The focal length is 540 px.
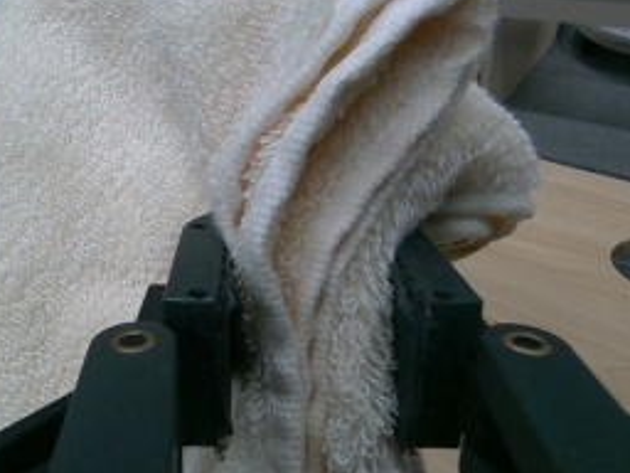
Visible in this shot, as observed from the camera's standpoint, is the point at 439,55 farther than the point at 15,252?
No

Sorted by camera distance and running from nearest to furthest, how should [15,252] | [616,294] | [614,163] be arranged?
[15,252]
[616,294]
[614,163]

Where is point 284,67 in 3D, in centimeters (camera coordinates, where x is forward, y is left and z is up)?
(8.4, 0.5, 2.7)

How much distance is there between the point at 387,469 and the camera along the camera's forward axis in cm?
8.5

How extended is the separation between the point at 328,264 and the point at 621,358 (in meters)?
0.320

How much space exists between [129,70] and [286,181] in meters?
0.048

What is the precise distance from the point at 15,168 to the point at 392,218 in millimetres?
79

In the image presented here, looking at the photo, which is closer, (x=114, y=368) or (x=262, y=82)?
(x=114, y=368)

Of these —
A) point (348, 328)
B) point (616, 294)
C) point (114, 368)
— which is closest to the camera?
point (114, 368)

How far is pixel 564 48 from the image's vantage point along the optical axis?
1.865 metres

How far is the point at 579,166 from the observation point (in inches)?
55.23

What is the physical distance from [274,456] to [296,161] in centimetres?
4.5

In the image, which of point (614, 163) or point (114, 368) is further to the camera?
point (614, 163)

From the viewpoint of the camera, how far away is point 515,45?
61.86 inches

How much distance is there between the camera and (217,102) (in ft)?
0.298

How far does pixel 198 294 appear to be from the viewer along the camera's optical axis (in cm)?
7.5

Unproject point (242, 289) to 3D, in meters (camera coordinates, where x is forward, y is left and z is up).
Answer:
(0.084, 0.012, -0.008)

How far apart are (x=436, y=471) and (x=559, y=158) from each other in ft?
4.263

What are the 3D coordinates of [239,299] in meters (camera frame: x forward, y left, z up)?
(0.085, 0.012, -0.010)

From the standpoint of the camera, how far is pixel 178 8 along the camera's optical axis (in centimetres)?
9.4

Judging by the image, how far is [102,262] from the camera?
0.099 meters

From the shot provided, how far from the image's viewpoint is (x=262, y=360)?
0.084 meters

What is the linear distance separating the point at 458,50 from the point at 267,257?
41 mm
